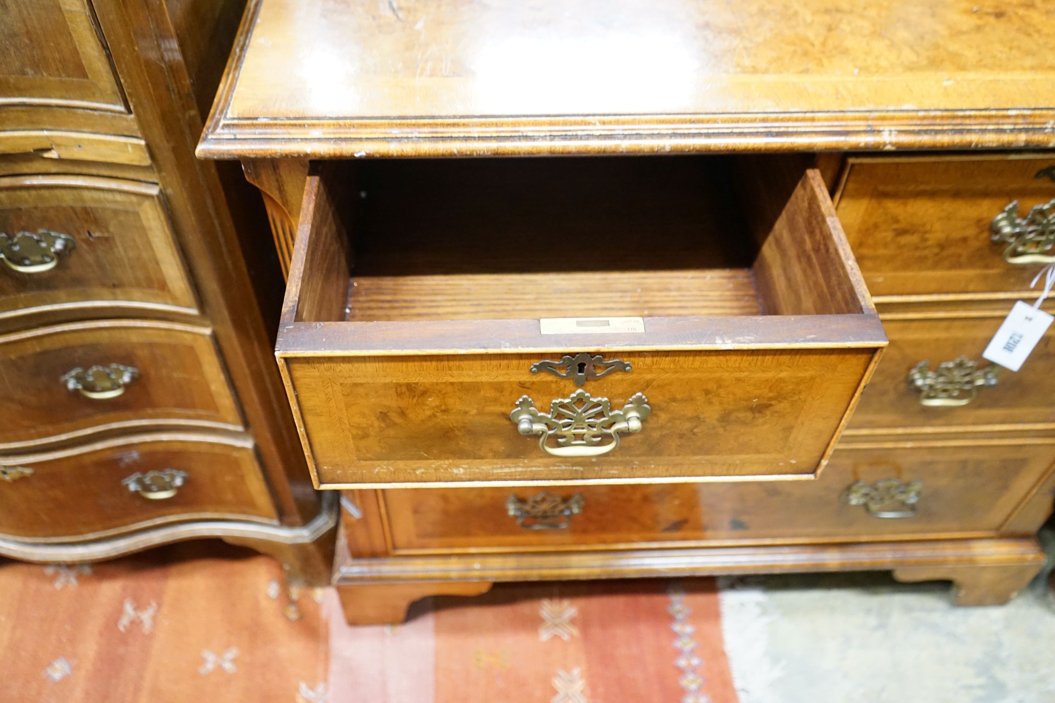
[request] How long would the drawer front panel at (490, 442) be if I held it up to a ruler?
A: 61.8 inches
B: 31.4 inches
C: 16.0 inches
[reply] C
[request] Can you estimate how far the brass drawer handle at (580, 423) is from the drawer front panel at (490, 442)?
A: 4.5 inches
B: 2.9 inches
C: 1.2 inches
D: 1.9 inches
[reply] B
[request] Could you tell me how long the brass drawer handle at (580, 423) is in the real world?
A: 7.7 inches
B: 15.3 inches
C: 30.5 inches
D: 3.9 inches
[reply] D
